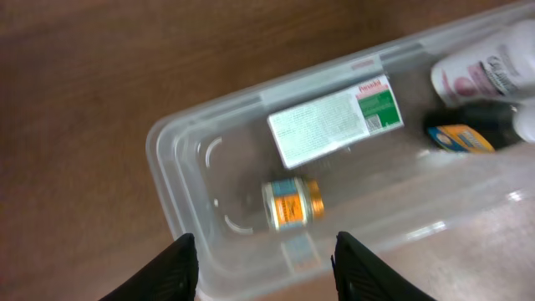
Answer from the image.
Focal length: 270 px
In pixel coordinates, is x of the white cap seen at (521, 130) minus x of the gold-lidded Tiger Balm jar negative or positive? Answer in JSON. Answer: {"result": "positive"}
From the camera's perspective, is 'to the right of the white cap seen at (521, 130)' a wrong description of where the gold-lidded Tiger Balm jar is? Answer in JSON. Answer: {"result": "yes"}
